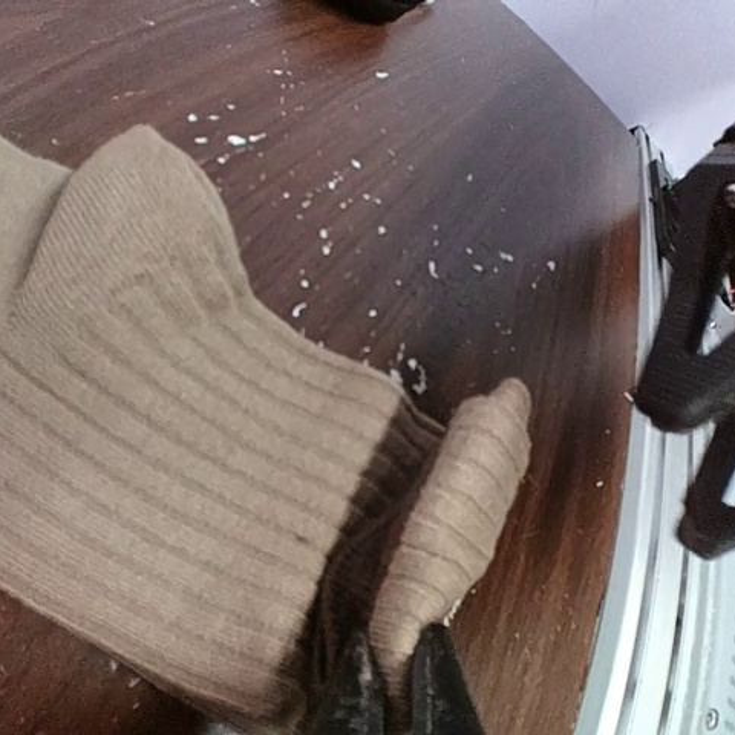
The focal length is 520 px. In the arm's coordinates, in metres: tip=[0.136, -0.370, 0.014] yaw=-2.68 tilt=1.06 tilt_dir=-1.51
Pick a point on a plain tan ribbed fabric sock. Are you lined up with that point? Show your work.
Plain tan ribbed fabric sock: at (120, 444)
Where the gripper would land, going straight down: (364, 644)
Gap right in the image ≈ -0.057 m
Gap up in the image ≈ 0.032 m
Image right, in the arm's axes = (cos(yaw), sin(yaw)) = (cos(-2.68), sin(-2.68)) = (-0.895, -0.445)
Image up, in the arm's axes = (-sin(yaw), cos(yaw)) = (0.445, -0.895)
Move = gap right · image right + gap up · image up = -0.057 · (-0.895, -0.445) + 0.032 · (0.445, -0.895) = (0.065, -0.003) m
Target = tip + move = (0.136, -0.370) + (0.065, -0.003) = (0.201, -0.373) m
Distance to move = √(0.065² + (-0.003)²) = 0.065 m
Lined up (within 0.02 m)? 0.065 ≥ 0.02, so no
